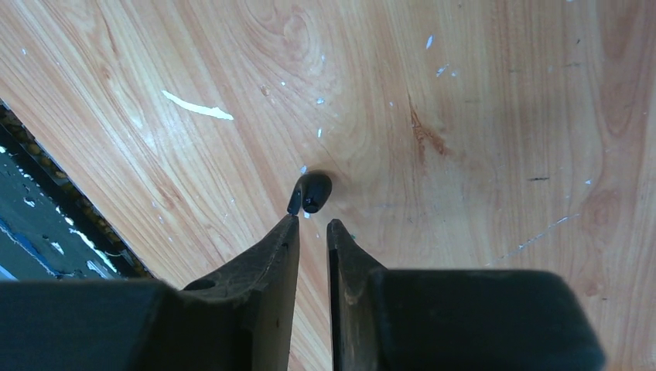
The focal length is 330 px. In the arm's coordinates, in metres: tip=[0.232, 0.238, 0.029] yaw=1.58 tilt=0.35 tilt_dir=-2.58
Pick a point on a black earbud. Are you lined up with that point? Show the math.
Black earbud: at (312, 188)
Where the gripper would land: (313, 218)
Gap right in the image ≈ -0.001 m
Gap up in the image ≈ 0.013 m
Image right, in the arm's axes = (cos(yaw), sin(yaw)) = (cos(1.58), sin(1.58)) = (-0.009, 1.000)
Image up, in the arm's axes = (-sin(yaw), cos(yaw)) = (-1.000, -0.009)
Move = gap right × image right + gap up × image up = -0.001 × (-0.009, 1.000) + 0.013 × (-1.000, -0.009) = (-0.013, -0.001) m
Target = tip + move = (0.232, 0.238) + (-0.013, -0.001) = (0.219, 0.237) m
Distance to move = √((-0.013)² + (-0.001)²) = 0.013 m
Lined up (within 0.02 m)? 0.013 < 0.02, so yes
